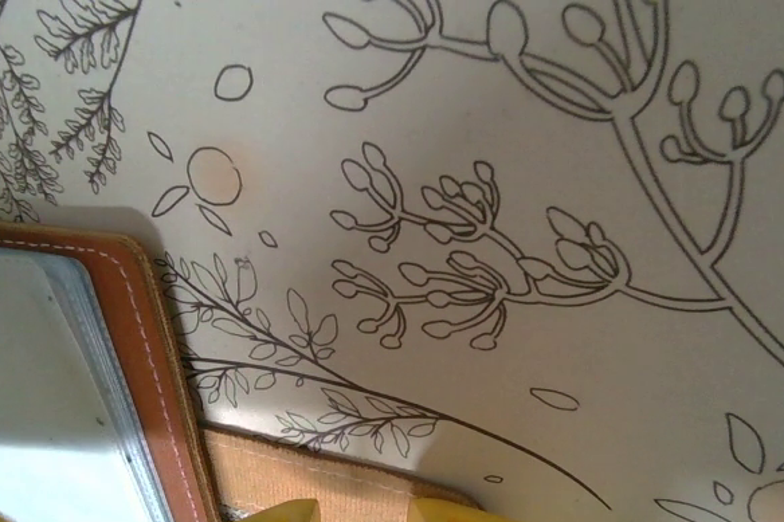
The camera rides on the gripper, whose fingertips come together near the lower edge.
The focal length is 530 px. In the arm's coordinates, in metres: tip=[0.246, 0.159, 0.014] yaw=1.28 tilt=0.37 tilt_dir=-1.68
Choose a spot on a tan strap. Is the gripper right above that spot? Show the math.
Tan strap: at (332, 490)
Spot straight below the gripper: (379, 498)
Gap right in the image ≈ -0.010 m
Gap up in the image ≈ -0.002 m
Image right, in the arm's axes = (cos(yaw), sin(yaw)) = (cos(1.28), sin(1.28)) = (0.287, 0.958)
Image up, in the arm's axes = (-sin(yaw), cos(yaw)) = (-0.958, 0.287)
Move = gap right × image right + gap up × image up = -0.010 × (0.287, 0.958) + (-0.002) × (-0.958, 0.287) = (-0.001, -0.010) m
Target = tip + move = (0.246, 0.159) + (-0.001, -0.010) = (0.245, 0.149) m
Distance to move = √((-0.001)² + (-0.010)²) = 0.010 m
Lined up (within 0.02 m)? 0.010 < 0.02, so yes
